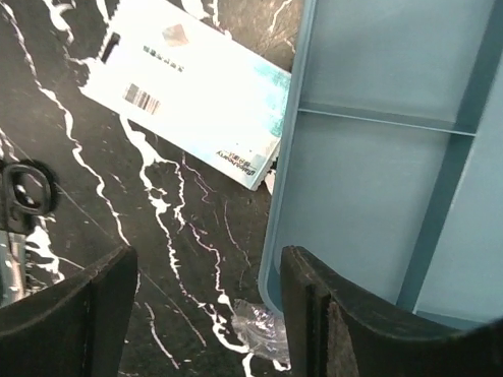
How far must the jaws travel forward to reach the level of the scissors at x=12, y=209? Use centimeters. ~7.4cm
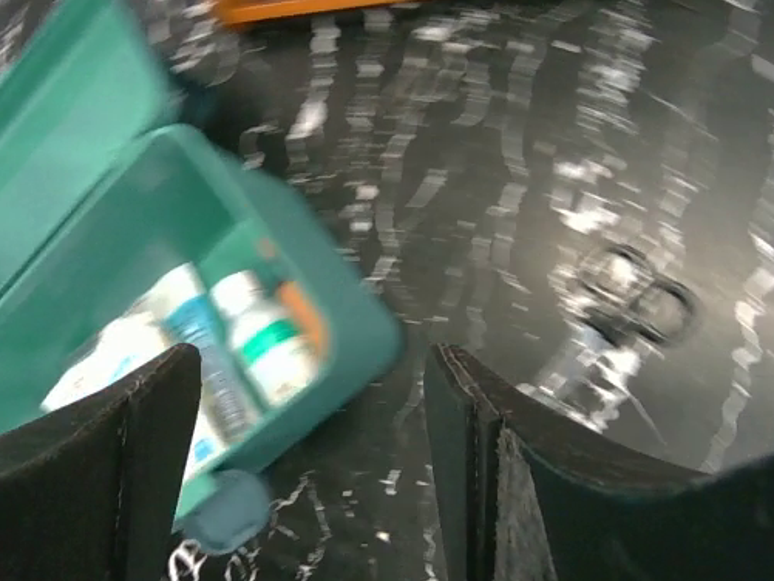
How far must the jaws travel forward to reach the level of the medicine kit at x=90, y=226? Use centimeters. ~16.0cm
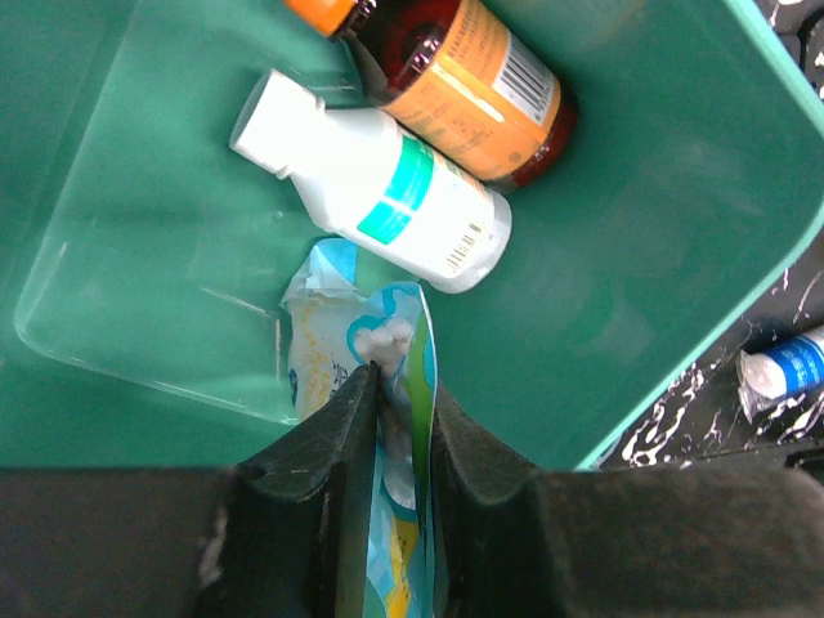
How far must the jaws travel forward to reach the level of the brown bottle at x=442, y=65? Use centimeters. ~6.8cm
